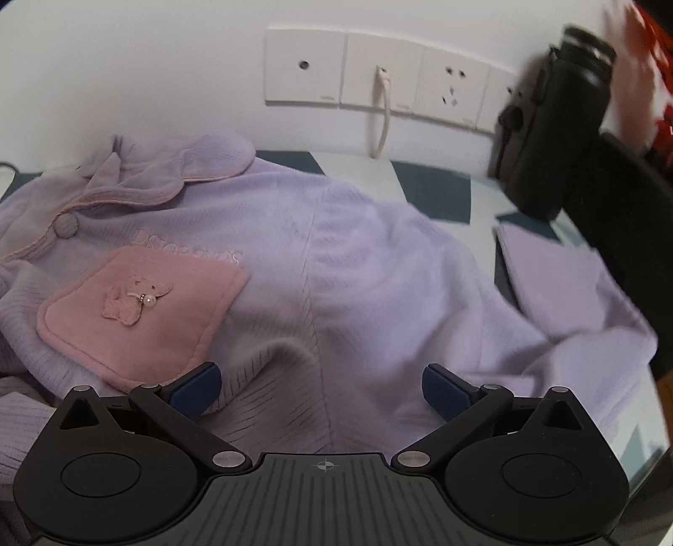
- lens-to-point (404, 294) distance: 20.8 cm
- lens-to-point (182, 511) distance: 4.1 cm
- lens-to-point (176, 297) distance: 19.0 cm
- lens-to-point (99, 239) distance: 21.2 cm
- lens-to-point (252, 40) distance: 26.2 cm
